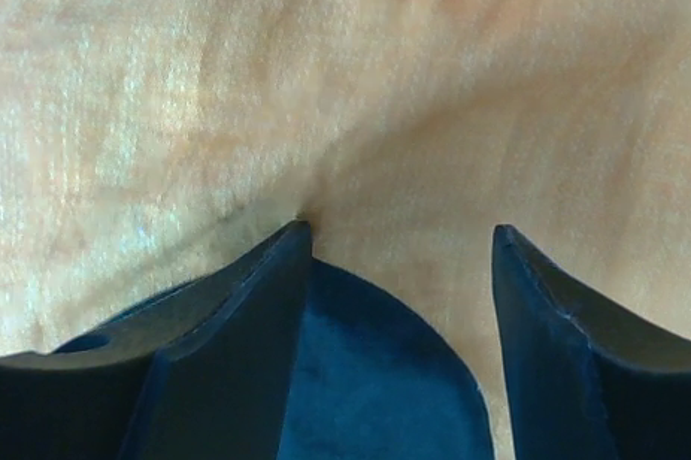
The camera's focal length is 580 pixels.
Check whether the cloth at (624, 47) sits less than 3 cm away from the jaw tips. no
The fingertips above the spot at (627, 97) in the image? no
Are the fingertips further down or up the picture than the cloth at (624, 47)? down
